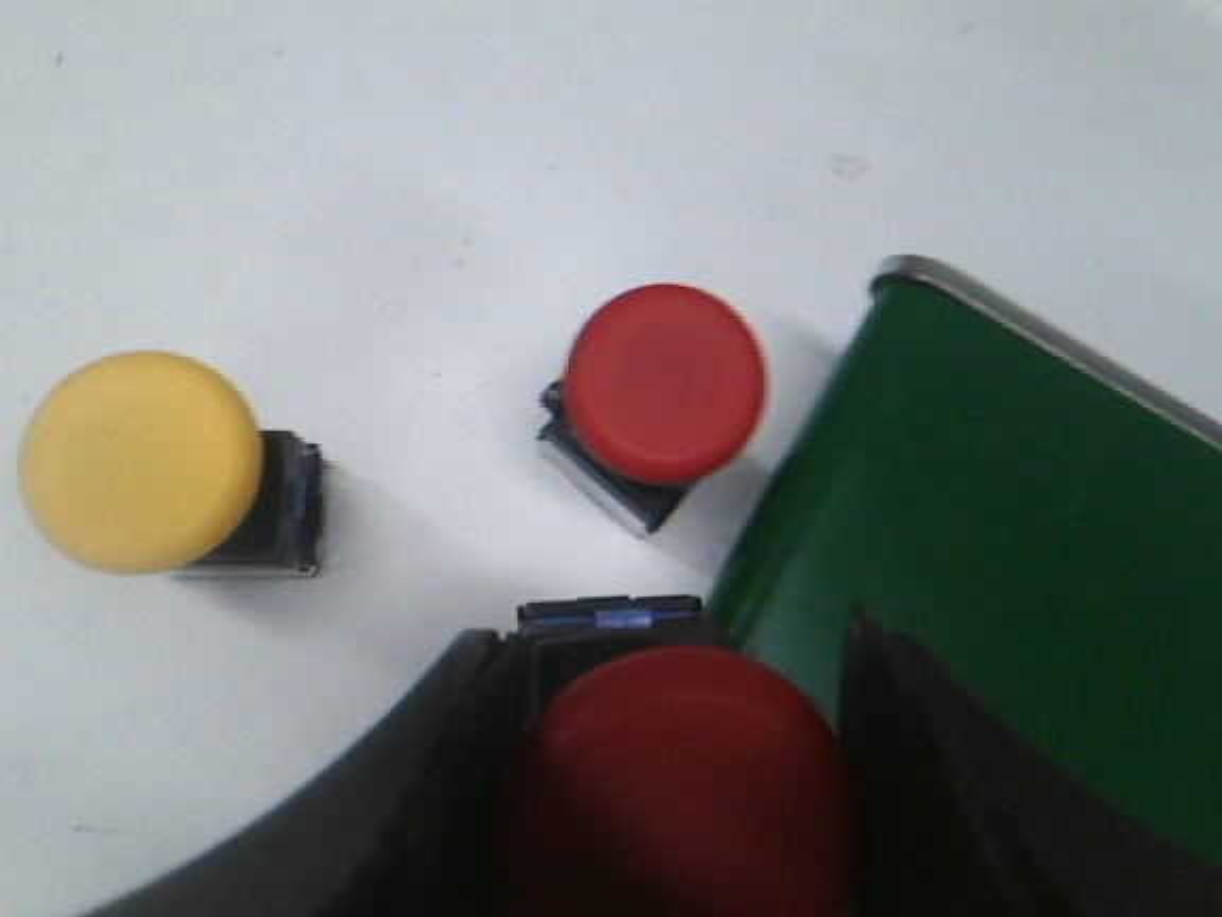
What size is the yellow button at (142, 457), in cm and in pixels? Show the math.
Real span ≈ 3.8 cm
Edge pixels: (142, 353), (142, 572)
Span in the image = 572 - 353 = 219 px
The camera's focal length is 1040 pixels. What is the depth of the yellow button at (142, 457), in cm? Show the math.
Distance from the camera = focal length × real span / span in the image = 1040 × 3.8 / 219 = 18.0 cm
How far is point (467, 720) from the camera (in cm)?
10.1
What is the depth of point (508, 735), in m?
0.120
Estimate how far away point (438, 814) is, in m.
0.088
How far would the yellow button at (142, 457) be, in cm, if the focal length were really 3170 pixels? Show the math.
Distance from the camera = focal length × real span / span in the image = 3170 × 3.8 / 219 = 55.0 cm
